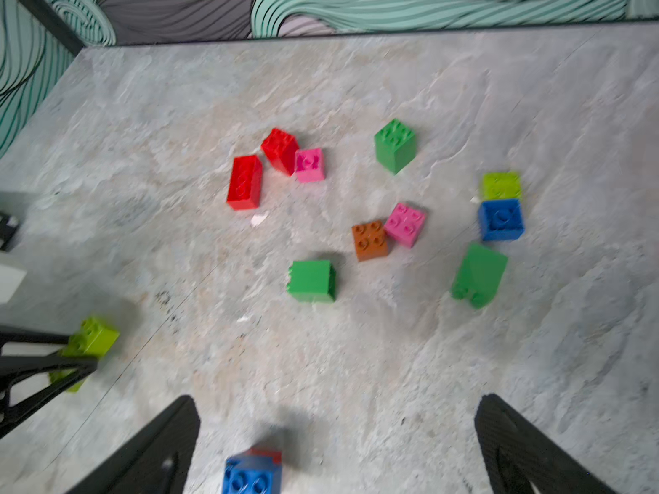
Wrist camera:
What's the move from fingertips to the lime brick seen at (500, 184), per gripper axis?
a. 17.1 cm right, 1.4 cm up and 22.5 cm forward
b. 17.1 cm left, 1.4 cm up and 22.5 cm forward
a. 17.1 cm right, 1.4 cm up and 22.5 cm forward
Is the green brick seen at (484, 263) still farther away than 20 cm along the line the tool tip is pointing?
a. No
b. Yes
a. No
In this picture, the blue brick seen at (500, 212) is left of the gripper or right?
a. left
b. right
b. right
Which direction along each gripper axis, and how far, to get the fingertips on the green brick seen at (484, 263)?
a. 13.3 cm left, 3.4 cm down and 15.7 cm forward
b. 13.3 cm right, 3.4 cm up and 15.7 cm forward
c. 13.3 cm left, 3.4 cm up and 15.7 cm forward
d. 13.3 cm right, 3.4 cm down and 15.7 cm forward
d. 13.3 cm right, 3.4 cm down and 15.7 cm forward
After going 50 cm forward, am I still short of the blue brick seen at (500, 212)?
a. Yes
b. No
b. No
